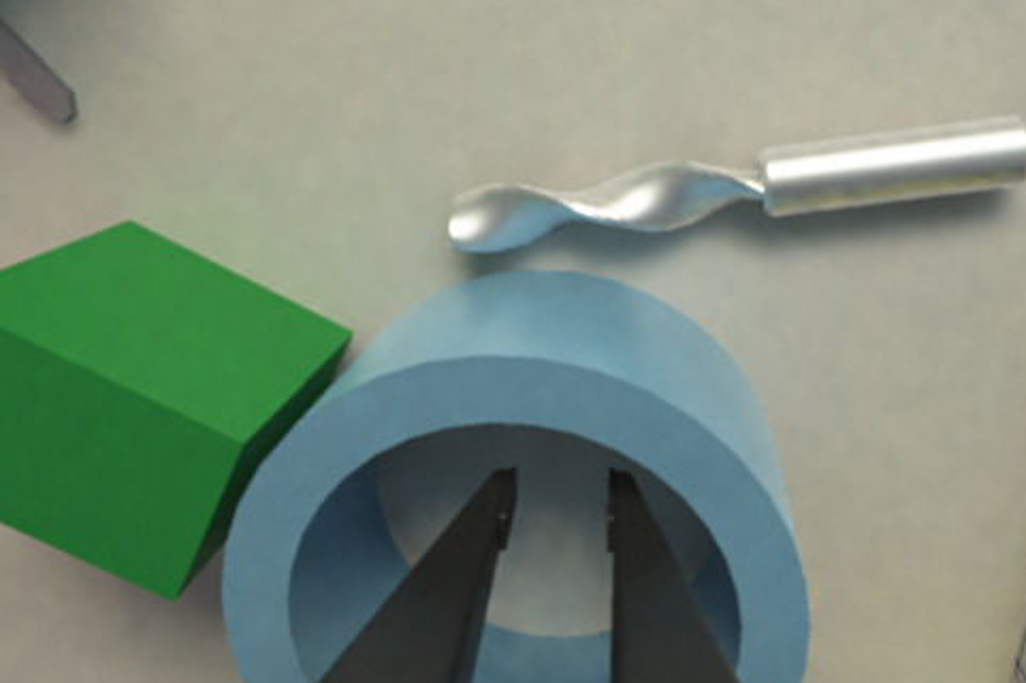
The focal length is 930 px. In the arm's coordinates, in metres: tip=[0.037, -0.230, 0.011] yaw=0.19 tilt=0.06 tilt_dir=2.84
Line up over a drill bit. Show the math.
Drill bit: pixel (775, 182)
Going straight down, the gripper lands at: (579, 413)
Offset right in the picture: about 0.036 m
Offset up in the picture: about 0.053 m
Picture right, in the arm's axes = (cos(yaw), sin(yaw)) = (cos(0.19), sin(0.19)) = (0.982, 0.189)
Picture up, in the arm's axes = (-sin(yaw), cos(yaw)) = (-0.189, 0.982)
Move = offset right * picture right + offset up * picture up = 0.036 * (0.982, 0.189) + 0.053 * (-0.189, 0.982) = (0.025, 0.059) m
Goal = tip + move = (0.037, -0.230) + (0.025, 0.059) = (0.062, -0.171) m
Length of the move = sqrt(0.025^2 + 0.059^2) = 0.064 m
Lined up to begin with (within 0.02 m)? 0.064 >= 0.02, so no
